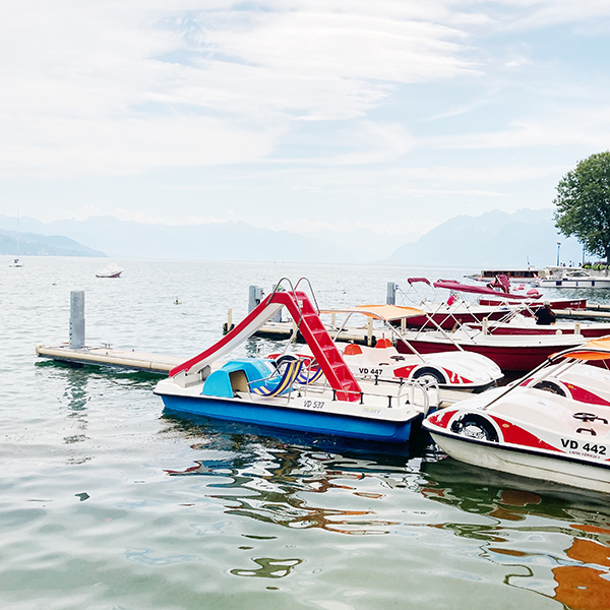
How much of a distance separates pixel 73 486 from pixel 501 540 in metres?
5.85

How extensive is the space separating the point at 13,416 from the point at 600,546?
11.0m

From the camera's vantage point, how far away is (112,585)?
239 inches

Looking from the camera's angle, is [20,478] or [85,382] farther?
[85,382]

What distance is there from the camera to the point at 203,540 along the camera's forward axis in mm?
7016

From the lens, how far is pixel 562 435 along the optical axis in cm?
866

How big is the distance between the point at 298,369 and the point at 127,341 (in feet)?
49.5

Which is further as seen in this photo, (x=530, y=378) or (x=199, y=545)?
(x=530, y=378)

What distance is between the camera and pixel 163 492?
845 cm

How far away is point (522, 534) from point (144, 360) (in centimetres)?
1207

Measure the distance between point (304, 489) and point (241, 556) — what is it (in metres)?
2.19

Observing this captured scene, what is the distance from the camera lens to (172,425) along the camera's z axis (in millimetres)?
12023

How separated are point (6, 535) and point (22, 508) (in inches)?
29.5

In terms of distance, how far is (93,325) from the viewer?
30406 mm

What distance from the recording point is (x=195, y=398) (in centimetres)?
1212

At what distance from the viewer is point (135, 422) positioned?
12.2 m

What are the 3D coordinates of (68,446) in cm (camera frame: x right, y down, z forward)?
(-414, 248, 1051)

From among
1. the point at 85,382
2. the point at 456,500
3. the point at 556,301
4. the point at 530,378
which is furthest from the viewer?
the point at 556,301

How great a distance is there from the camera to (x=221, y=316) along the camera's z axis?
3728 cm

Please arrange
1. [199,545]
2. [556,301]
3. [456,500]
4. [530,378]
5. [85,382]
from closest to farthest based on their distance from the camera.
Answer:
[199,545] → [456,500] → [530,378] → [85,382] → [556,301]

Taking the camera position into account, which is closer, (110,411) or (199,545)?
(199,545)

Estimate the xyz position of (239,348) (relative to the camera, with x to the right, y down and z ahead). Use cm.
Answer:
(-260, 172, 2384)

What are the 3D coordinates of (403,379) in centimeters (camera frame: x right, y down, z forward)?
(188, 143, 1149)
